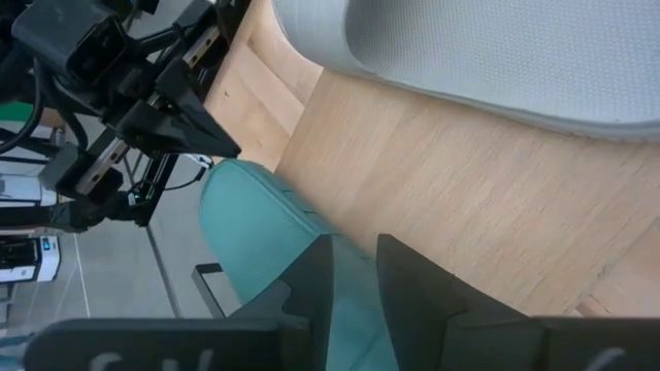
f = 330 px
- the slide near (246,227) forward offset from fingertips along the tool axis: 11.6 cm.
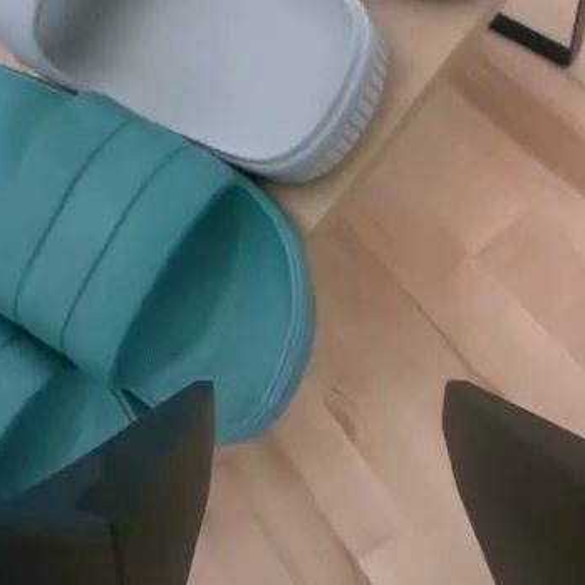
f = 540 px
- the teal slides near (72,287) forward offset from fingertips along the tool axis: 9.9 cm.
